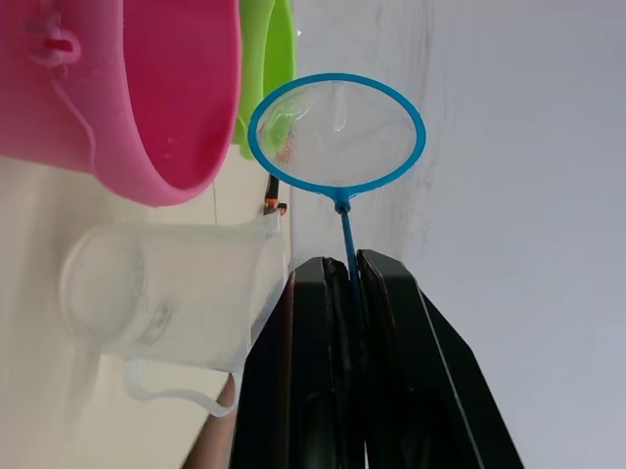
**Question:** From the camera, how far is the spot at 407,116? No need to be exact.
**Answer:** 18 centimeters

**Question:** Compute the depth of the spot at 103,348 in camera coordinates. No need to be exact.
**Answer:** 23 centimeters

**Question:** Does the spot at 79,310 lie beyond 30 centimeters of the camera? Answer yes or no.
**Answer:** no

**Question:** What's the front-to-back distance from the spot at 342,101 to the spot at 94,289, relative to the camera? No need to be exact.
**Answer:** 3 centimeters

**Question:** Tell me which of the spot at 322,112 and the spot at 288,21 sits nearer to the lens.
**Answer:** the spot at 322,112

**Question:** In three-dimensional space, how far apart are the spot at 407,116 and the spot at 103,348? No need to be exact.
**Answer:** 22 centimeters

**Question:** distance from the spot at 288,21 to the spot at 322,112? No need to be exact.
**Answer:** 19 centimeters

